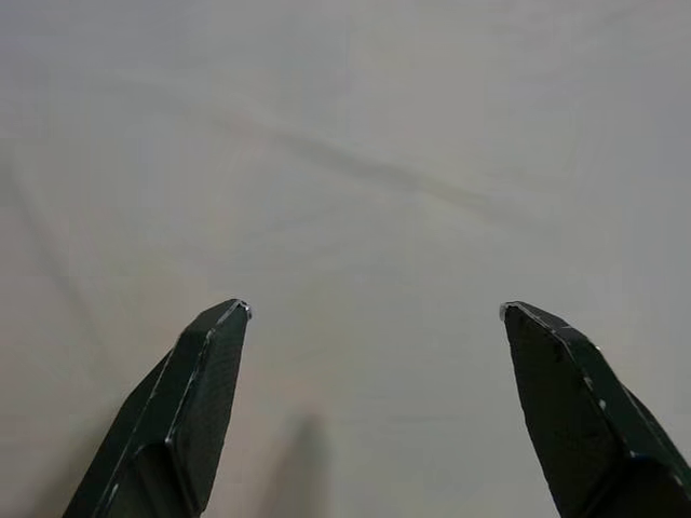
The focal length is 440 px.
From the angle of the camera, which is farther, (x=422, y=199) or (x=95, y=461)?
(x=422, y=199)

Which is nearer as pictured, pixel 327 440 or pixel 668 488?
pixel 668 488

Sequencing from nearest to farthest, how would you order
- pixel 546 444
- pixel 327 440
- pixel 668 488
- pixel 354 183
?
pixel 668 488 < pixel 546 444 < pixel 327 440 < pixel 354 183

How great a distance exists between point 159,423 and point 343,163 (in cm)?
15.1

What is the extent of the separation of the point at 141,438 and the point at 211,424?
18mm

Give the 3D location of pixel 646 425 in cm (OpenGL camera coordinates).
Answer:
(4.4, -2.5, -6.4)

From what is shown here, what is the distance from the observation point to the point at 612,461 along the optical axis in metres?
0.063

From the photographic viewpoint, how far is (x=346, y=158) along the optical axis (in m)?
0.198

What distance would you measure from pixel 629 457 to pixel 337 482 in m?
0.093

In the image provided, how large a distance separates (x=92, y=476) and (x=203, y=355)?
0.074ft

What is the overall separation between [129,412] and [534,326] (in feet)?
0.248

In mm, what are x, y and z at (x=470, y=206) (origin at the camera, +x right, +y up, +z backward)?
(57, 23, -201)

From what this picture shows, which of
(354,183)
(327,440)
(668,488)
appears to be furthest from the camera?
(354,183)

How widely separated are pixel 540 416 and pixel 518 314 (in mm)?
23

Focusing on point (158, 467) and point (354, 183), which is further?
point (354, 183)

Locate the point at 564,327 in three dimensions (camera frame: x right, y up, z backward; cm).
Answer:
(4.2, -1.4, -8.4)

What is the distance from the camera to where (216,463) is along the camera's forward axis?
8.5 cm

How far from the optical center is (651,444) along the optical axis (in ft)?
0.202

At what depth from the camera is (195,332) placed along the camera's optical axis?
8.1 centimetres

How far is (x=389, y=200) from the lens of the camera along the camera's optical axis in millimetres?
194

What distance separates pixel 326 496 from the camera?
0.434ft

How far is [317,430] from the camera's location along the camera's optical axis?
0.137 meters

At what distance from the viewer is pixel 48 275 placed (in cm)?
14.4
